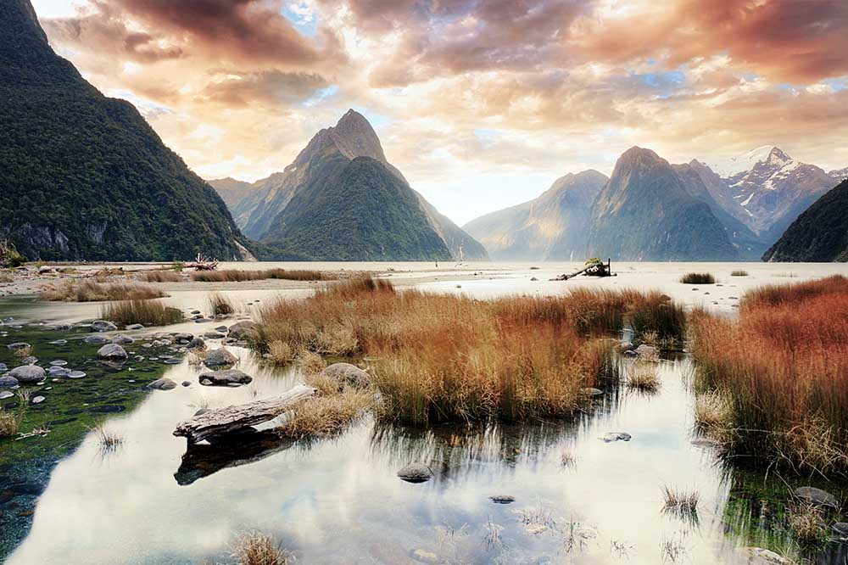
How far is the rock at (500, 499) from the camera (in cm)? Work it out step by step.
Edge pixels: (489, 499), (515, 499)
True size ≈ 27.6 cm
Apparent size = 515 - 489 = 26 px
Focal length ≈ 460 px
Depth = focal length × true size / apparent size = 460 × 27.6 / 26 = 488.3 cm
